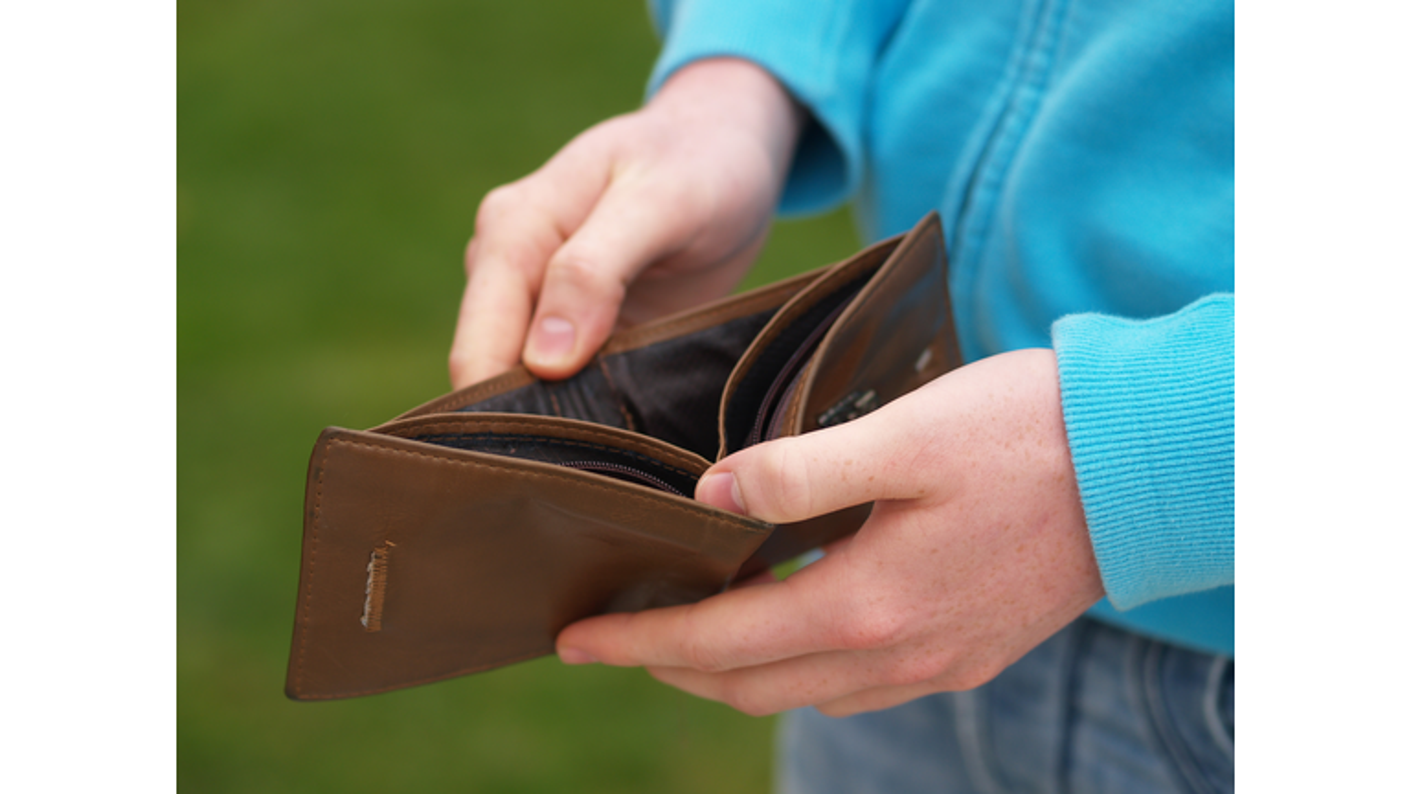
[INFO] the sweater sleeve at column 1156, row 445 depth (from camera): 14.9 in.
